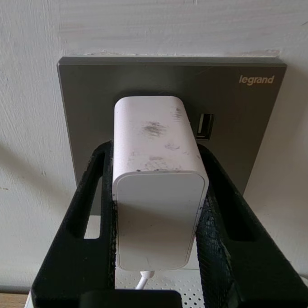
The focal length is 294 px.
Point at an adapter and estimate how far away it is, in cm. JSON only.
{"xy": [156, 178], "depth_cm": 9.0}
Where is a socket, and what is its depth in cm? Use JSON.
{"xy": [171, 82], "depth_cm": 11.7}
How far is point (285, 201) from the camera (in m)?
0.17
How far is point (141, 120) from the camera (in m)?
0.11
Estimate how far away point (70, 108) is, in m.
0.13
